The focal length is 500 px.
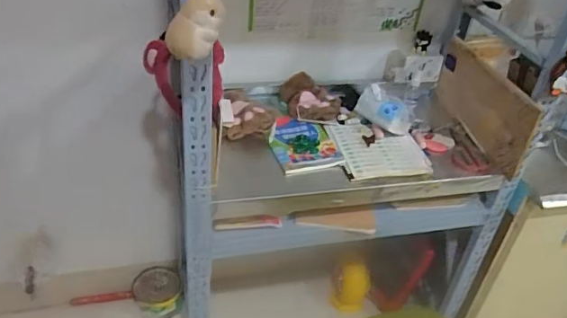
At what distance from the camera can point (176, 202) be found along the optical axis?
1.509 m

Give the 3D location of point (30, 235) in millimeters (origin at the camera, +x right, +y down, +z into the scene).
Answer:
(-746, 226, 1515)

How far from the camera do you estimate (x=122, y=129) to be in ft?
4.600

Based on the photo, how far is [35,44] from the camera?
4.133ft

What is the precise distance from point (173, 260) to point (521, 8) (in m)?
1.316

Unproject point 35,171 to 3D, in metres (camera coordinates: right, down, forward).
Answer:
(-0.702, 0.034, 1.453)

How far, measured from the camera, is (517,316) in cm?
162.7

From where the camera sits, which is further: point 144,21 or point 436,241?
point 436,241

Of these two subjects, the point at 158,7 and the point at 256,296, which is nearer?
the point at 158,7

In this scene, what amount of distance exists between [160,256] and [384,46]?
0.955 m

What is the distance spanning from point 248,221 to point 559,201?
73.5 centimetres

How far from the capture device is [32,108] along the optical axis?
4.469 ft

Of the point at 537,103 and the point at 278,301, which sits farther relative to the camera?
the point at 278,301

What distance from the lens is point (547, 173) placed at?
130.4 centimetres

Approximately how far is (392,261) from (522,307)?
0.437 meters

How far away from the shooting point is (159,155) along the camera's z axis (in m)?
1.439

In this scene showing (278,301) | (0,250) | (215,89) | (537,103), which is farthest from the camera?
(278,301)

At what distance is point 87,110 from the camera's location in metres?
1.371

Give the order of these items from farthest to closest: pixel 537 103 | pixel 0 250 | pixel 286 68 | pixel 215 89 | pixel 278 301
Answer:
pixel 278 301
pixel 0 250
pixel 286 68
pixel 537 103
pixel 215 89

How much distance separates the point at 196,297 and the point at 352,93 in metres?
0.628

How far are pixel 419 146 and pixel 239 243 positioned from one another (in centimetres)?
49.3

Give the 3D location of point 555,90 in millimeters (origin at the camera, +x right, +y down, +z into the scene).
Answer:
(564, -142, 1010)

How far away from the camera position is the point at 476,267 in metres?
1.381
